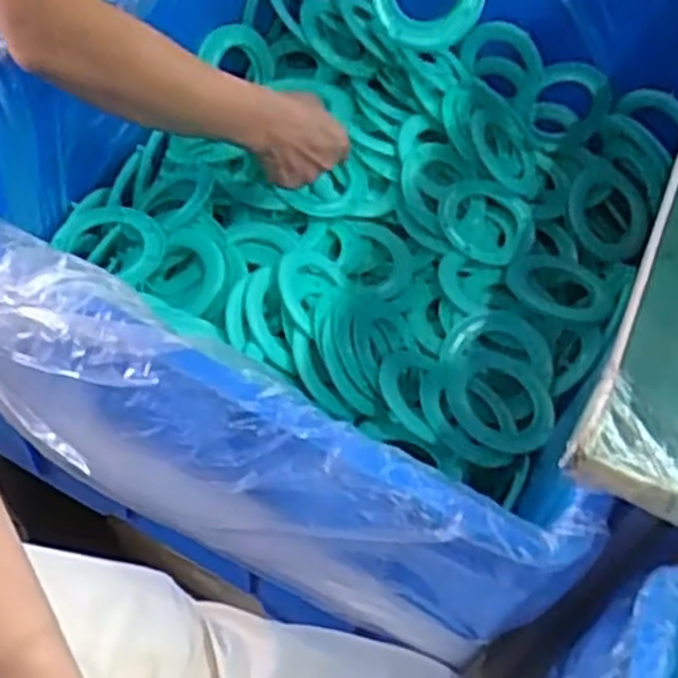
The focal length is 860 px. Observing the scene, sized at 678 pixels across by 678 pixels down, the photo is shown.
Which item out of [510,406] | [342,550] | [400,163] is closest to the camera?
[342,550]

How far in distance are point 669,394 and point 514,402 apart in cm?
37.5

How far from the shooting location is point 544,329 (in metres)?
0.896

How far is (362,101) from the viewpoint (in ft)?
3.251

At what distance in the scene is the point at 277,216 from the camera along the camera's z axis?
89.7cm

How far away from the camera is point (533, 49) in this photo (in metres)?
1.036

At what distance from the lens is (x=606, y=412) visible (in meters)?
0.453

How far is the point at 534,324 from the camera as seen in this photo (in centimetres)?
89.7

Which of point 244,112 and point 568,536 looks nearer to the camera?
point 568,536

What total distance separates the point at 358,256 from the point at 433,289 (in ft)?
0.280

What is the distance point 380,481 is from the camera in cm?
48.3

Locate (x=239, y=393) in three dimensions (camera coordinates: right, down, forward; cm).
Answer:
(-5.8, 3.2, 49.4)

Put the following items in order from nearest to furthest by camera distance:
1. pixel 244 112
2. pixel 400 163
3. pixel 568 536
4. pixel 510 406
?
1. pixel 568 536
2. pixel 244 112
3. pixel 510 406
4. pixel 400 163

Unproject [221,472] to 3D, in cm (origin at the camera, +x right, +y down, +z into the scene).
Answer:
(-6.8, 7.7, 48.6)

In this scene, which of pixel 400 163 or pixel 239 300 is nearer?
pixel 239 300

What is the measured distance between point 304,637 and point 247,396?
0.606 ft

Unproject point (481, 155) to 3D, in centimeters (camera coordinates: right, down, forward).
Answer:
(15.3, -20.1, 98.6)

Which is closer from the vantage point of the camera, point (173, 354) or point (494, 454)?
point (173, 354)

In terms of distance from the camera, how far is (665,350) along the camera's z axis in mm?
498

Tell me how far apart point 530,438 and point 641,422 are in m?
0.363

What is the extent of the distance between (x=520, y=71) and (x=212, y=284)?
18.55 inches

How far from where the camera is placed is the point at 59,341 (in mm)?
514

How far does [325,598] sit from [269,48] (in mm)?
641
